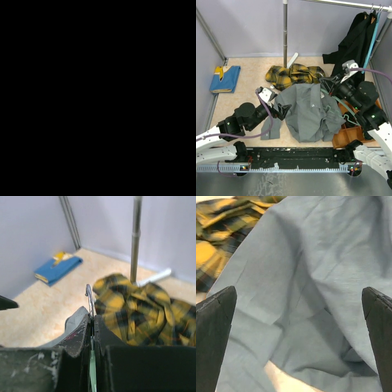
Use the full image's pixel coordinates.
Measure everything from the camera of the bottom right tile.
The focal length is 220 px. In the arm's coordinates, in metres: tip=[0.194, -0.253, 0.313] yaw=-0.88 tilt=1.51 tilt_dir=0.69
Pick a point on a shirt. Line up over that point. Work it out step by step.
Shirt: at (339, 270)
Spot straight below the gripper: (292, 373)
Offset right in the picture: about 0.047 m
Offset up in the picture: about 0.063 m
Picture right, in the arm's axes = (cos(yaw), sin(yaw)) = (cos(-0.88), sin(-0.88)) = (0.637, -0.771)
Picture up, in the arm's axes = (-sin(yaw), cos(yaw)) = (0.771, 0.637)
Move = offset right * picture right + offset up * picture up = 0.047 * (0.637, -0.771) + 0.063 * (0.771, 0.637) = (0.079, 0.004) m
New position = tip + move = (0.194, -0.253) + (0.079, 0.004) = (0.273, -0.249) m
Distance to move = sqrt(0.079^2 + 0.004^2) = 0.079 m
Already lined up (within 0.02 m)? 0.079 >= 0.02, so no
